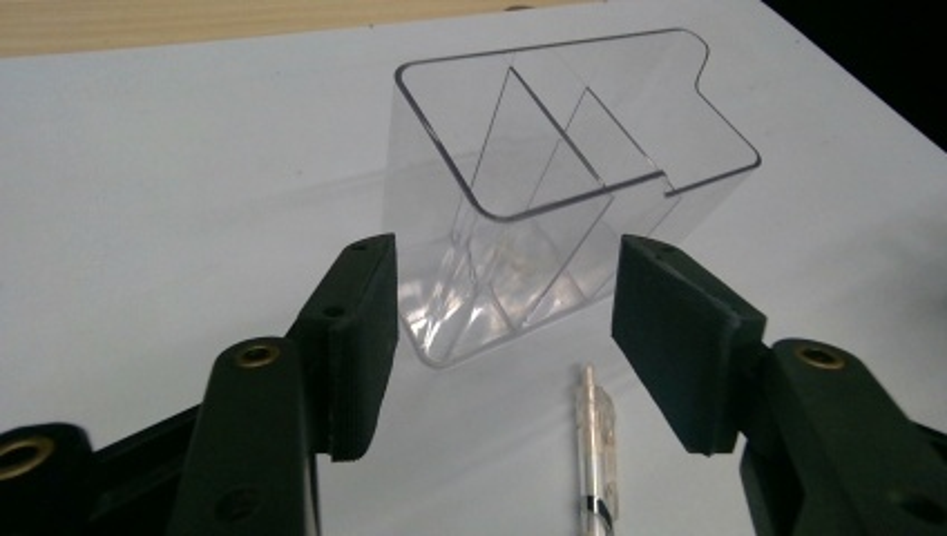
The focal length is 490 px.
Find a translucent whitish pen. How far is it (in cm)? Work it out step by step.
Location: (592, 403)
Endpoints: (580, 450), (616, 449)
Apparent size = sqrt((616 - 580)^2 + (450 - 449)^2) = 36 px
Real size: about 1.5 cm
Depth = focal length * real size / apparent size = 490 * 1.5 / 36 = 20.4 cm
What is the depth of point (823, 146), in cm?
36.1
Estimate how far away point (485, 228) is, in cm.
12.6
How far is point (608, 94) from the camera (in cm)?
19.9
